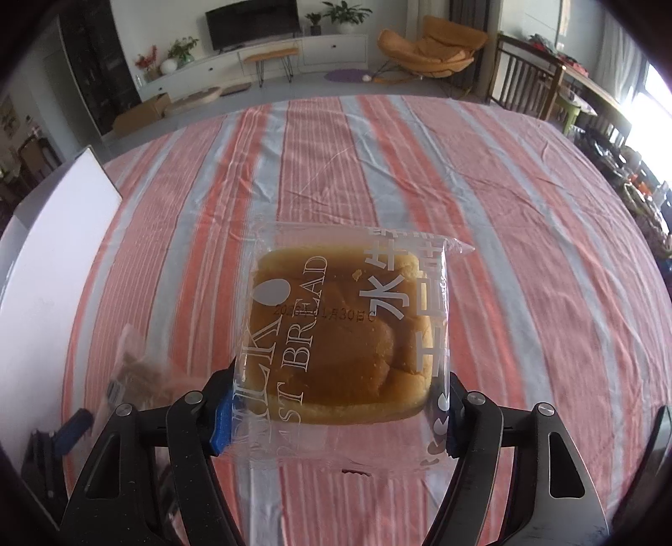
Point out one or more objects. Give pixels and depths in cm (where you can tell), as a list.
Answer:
- clear-wrapped milk toast bread (345, 336)
- snack-bar bag (139, 370): 14.6 cm

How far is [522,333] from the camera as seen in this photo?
147mm

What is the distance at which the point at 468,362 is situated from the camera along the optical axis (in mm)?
142

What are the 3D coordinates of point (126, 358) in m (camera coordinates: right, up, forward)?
(-0.164, -0.064, 0.151)

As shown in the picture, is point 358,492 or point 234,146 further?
point 234,146

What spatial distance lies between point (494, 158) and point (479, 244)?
16.1cm

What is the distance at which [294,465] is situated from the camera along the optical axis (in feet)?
0.387

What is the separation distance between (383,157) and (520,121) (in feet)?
1.193

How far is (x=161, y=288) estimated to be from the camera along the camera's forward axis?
18.2cm

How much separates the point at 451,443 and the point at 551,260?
0.688 ft

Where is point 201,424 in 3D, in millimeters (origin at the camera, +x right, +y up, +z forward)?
(-40, -45, 63)

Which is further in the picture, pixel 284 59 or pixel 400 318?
pixel 284 59

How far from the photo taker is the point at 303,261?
107 millimetres

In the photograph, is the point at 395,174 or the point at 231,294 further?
the point at 395,174

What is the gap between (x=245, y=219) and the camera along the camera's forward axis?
213 mm

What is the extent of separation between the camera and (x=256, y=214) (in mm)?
215

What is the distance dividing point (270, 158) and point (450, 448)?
0.948 feet

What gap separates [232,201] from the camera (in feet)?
0.745
